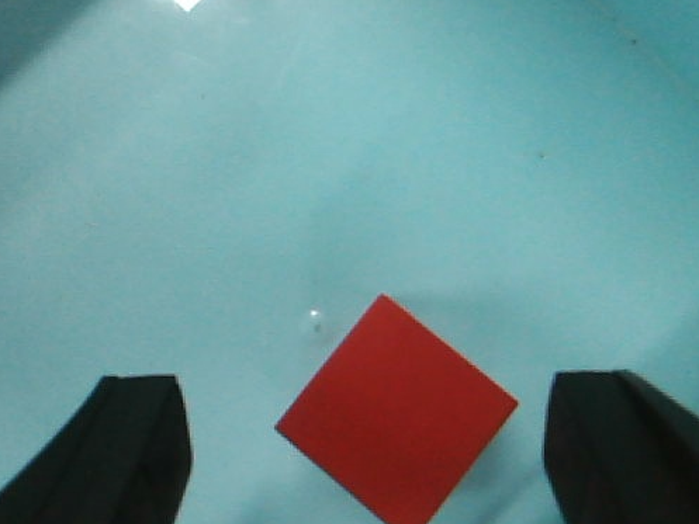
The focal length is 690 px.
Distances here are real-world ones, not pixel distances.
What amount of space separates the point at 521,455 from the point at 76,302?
0.120m

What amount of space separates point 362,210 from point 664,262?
0.079 metres

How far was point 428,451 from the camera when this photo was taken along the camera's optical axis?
5.70 inches

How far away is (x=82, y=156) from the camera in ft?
0.607

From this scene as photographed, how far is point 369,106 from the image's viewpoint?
18.4cm

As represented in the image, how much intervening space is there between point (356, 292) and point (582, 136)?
72mm

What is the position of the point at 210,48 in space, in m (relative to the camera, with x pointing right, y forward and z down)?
(-0.038, 0.186, -0.058)

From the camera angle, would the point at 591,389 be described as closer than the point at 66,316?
Yes

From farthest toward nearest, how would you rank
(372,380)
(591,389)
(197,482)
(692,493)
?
(197,482) > (372,380) > (591,389) > (692,493)

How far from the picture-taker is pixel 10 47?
187 mm

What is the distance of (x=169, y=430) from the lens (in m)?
0.104

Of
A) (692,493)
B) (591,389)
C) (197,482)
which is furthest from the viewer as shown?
(197,482)

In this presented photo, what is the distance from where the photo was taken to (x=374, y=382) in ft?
0.484

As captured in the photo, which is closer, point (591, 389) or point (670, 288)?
point (591, 389)

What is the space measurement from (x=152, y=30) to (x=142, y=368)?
91mm

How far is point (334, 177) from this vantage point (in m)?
0.183

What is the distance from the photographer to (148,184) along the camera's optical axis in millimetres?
184

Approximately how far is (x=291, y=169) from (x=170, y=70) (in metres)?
0.043

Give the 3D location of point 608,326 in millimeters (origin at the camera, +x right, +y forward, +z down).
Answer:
(66, 178, 16)

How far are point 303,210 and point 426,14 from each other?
63mm

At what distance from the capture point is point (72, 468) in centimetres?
8.8

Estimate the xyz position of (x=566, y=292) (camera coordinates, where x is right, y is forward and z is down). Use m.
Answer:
(0.056, 0.179, 0.008)

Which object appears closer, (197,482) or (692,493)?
(692,493)
